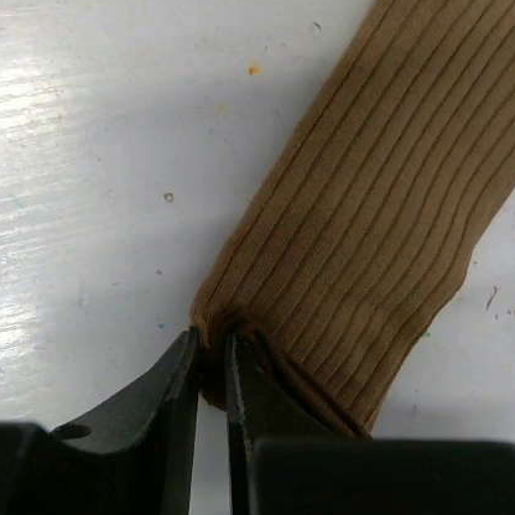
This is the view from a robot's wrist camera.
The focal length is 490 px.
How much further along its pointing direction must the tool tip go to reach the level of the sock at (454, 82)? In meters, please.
about 0.063 meters
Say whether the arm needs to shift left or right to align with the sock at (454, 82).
right
